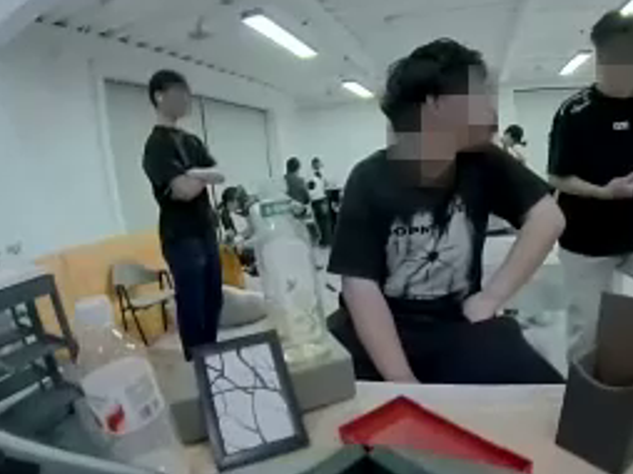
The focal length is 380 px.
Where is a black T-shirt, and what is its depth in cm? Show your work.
Position in the image: (437, 243)
Opposite edges: (358, 168), (479, 256)
Span in pixels = √((479 - 358)² + (256 - 168)²) = 150 px
True span ≈ 35.6 cm
Distance = focal length · true span / span in pixels = 380 · 35.6 / 150 = 90.2 cm
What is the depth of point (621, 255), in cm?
128.9
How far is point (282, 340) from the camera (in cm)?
47.0
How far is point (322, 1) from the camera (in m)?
2.80
